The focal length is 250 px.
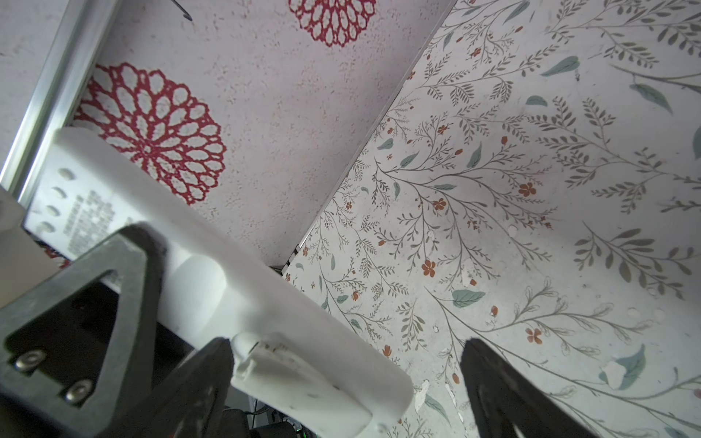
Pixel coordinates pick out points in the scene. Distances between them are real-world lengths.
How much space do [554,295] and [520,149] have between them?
14.1cm

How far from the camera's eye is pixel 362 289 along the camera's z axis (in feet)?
1.13

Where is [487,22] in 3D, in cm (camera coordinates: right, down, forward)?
(19.9, -25.6, 35.0)

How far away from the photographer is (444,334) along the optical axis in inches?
10.04

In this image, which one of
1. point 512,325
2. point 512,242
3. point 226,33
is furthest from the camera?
point 226,33

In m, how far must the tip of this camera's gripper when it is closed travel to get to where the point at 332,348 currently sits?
0.01

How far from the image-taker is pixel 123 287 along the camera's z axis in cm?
9.2

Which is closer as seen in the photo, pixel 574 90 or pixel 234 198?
pixel 574 90

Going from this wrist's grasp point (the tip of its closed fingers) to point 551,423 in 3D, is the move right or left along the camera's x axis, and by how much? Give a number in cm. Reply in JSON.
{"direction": "right", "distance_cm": 4.9}

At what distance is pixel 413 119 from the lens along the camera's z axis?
1.269 ft

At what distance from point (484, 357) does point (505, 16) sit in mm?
422

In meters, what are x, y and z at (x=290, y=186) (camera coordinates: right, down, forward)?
(-0.119, -0.051, 0.504)

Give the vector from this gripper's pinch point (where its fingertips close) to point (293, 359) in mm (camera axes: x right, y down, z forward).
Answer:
(-22, 6, 7)

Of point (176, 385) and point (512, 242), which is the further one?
point (512, 242)

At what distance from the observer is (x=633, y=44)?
0.740 feet

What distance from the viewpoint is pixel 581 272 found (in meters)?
0.20

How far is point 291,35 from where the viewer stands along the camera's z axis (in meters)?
0.39

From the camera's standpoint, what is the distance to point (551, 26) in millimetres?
284

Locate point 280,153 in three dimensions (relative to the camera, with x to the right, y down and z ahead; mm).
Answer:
(-128, -106, 464)

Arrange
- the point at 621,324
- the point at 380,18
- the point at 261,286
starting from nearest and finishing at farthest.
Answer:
1. the point at 261,286
2. the point at 621,324
3. the point at 380,18

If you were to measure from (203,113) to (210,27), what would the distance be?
0.357 feet

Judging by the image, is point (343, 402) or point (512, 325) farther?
point (512, 325)

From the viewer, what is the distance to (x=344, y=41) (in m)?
0.43

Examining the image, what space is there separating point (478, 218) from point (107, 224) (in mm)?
295

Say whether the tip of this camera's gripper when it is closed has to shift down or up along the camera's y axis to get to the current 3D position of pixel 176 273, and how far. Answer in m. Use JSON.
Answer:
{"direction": "up", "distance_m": 0.028}

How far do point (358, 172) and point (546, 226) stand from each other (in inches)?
10.98

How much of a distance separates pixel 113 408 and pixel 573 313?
0.29m
